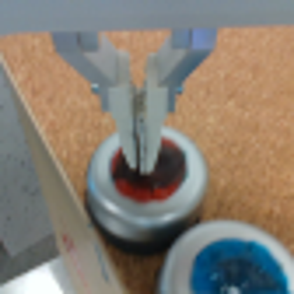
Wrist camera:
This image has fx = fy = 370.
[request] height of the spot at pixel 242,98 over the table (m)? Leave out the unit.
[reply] 0.000
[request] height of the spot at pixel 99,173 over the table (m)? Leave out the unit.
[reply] 0.039
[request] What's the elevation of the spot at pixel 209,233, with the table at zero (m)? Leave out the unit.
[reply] 0.040
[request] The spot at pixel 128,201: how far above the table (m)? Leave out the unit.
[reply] 0.039
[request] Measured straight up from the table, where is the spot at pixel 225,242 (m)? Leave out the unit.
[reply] 0.044
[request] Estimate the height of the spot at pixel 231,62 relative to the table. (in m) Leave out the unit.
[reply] 0.000
